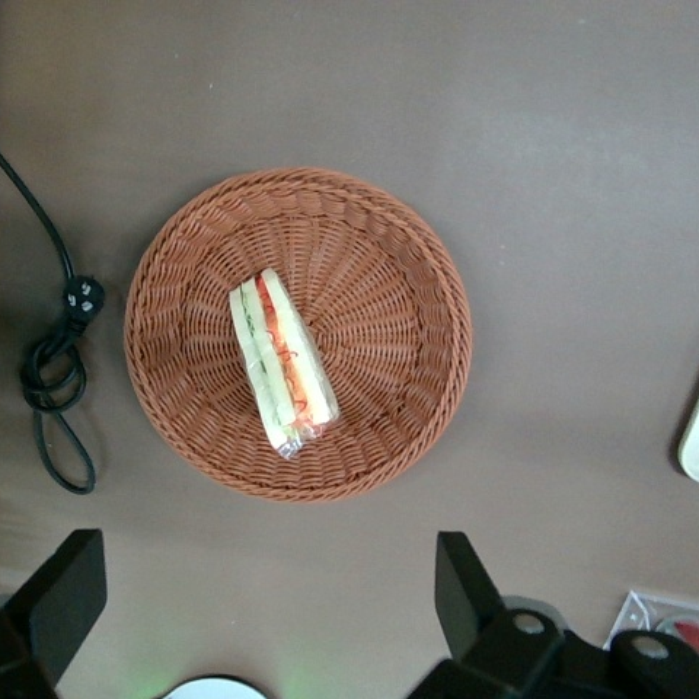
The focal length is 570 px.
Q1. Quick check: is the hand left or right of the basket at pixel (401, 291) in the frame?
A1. left

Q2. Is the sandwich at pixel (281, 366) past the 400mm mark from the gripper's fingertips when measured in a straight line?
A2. no

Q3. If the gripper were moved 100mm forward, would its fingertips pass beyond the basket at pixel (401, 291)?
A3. no

